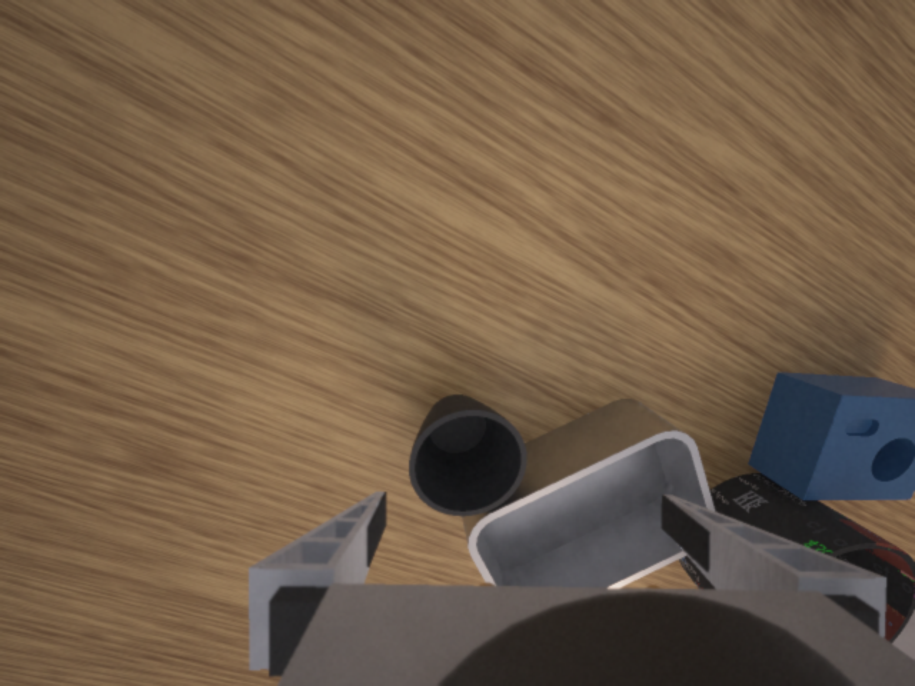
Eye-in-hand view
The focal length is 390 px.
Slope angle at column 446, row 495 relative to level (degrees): 79 degrees
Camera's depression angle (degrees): 73 degrees
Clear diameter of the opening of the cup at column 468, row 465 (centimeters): 6 cm
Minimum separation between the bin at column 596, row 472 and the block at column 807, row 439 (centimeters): 6 cm
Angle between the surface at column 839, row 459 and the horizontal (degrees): 0 degrees
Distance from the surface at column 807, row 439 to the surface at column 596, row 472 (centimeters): 13 cm
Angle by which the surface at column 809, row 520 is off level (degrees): 88 degrees
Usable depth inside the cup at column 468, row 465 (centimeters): 4 cm
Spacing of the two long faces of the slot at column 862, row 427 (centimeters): 1 cm
